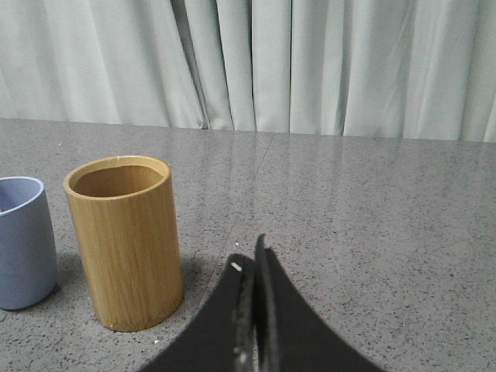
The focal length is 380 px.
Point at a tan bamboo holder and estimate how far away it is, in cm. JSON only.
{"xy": [105, 205], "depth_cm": 27.7}
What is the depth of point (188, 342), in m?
0.070
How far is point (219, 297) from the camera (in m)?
0.086
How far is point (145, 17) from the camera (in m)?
0.768
